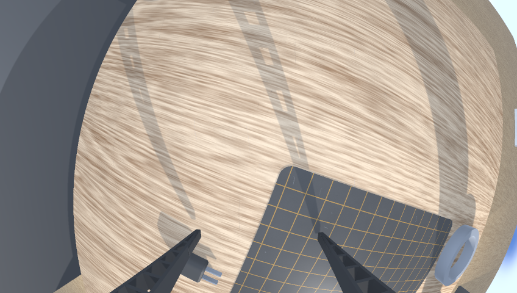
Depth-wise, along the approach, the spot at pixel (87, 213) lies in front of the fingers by 0.5 in.
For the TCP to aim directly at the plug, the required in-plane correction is 2.2 in to the left and 1.3 in down.
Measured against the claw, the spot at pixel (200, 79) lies left.
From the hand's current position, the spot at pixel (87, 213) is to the left.
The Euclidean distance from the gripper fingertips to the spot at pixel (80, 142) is 10.0 in.
